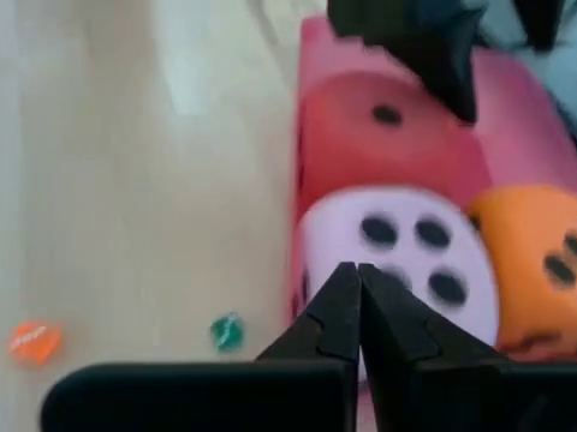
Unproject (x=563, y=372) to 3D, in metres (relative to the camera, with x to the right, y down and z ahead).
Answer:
(0.024, 0.014, 0.032)

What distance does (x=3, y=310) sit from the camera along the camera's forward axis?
0.653 feet

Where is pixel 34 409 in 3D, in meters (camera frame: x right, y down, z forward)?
(-0.110, 0.084, 0.179)

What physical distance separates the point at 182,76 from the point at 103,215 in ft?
0.447

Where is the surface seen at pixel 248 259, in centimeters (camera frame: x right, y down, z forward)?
(-2.3, 2.6, 23.5)

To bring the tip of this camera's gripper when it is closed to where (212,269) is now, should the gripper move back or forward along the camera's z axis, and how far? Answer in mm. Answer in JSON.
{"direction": "forward", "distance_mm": 120}

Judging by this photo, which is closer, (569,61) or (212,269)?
(212,269)

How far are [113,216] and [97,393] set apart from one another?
0.218 metres

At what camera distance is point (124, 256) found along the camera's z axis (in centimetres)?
22.4

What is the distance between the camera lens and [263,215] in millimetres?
254

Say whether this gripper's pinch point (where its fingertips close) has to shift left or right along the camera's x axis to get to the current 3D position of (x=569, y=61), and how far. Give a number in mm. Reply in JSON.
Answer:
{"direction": "right", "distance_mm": 1655}

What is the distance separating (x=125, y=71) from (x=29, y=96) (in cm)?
6.5

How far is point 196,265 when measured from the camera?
228 mm

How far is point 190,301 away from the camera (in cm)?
21.6

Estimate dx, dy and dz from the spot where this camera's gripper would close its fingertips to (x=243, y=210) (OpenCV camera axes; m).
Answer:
(-0.048, -0.022, 0.146)

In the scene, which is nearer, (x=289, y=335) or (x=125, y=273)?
(x=289, y=335)

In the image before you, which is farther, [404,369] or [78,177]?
[78,177]

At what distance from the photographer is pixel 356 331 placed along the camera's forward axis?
68mm

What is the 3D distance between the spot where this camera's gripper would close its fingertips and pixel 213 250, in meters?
0.142

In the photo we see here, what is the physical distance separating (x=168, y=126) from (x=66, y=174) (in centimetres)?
7.2

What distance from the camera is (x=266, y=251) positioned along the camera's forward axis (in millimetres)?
240

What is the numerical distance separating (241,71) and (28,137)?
0.522ft

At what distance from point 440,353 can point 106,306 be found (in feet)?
0.625

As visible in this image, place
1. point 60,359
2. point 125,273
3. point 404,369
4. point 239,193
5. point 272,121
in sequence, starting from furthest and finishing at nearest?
1. point 272,121
2. point 239,193
3. point 125,273
4. point 60,359
5. point 404,369

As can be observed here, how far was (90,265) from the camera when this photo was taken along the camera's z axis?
218 millimetres

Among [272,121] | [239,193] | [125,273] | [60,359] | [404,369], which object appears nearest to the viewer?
[404,369]

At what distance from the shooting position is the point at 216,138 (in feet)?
0.929
